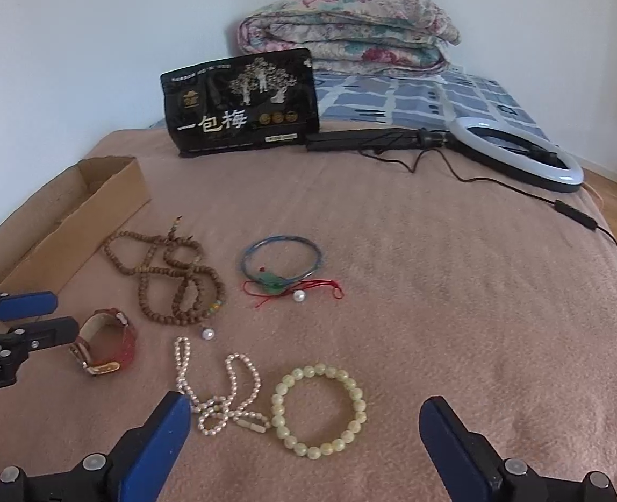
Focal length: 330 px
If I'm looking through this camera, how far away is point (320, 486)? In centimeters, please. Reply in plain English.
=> Point (320, 486) sits 14.8 centimeters from the camera.
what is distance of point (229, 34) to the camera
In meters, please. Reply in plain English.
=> From where the picture was taken, point (229, 34) is about 1.026 meters away.
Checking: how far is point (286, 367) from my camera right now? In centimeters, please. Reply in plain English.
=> Seen from the camera, point (286, 367) lies at a depth of 21.0 centimeters.
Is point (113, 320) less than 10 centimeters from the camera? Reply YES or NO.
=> NO
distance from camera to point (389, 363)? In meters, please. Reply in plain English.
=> Relative to the camera, point (389, 363) sits at a depth of 0.205 meters.
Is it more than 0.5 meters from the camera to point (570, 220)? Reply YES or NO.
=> NO
